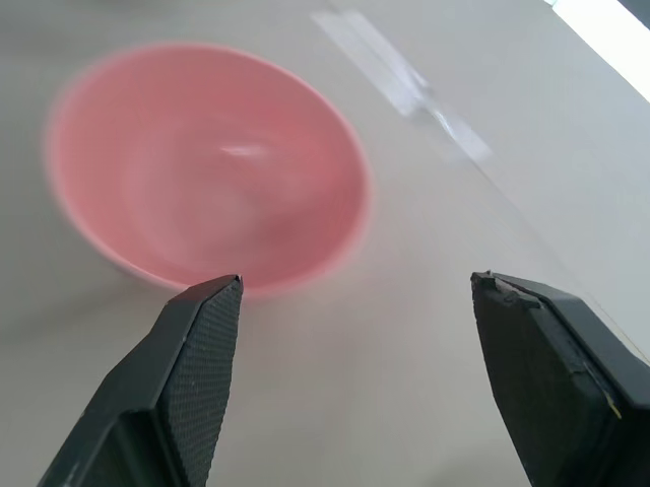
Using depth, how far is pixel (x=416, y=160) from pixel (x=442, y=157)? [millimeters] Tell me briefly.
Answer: The straight-line distance between pixel (x=416, y=160) and pixel (x=442, y=157) is 30 millimeters.
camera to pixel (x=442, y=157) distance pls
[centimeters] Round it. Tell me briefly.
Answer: In camera coordinates, pixel (x=442, y=157) has a depth of 34 centimeters.
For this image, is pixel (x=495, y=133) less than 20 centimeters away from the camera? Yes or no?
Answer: no
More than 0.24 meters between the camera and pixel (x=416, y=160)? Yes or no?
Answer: yes
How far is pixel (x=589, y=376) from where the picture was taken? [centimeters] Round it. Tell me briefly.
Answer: The z-distance from the camera to pixel (x=589, y=376) is 6 centimeters.
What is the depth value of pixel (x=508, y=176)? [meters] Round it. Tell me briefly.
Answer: Seen from the camera, pixel (x=508, y=176) lies at a depth of 0.36 meters.
